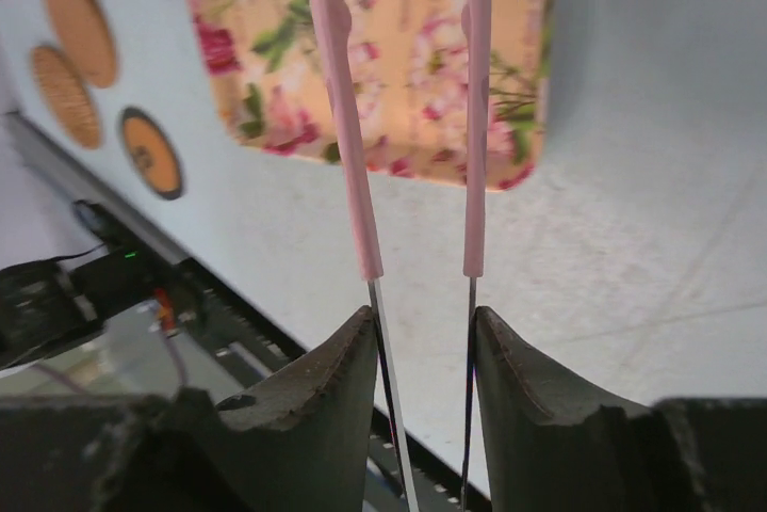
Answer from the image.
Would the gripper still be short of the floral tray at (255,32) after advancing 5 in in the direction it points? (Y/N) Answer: Y.
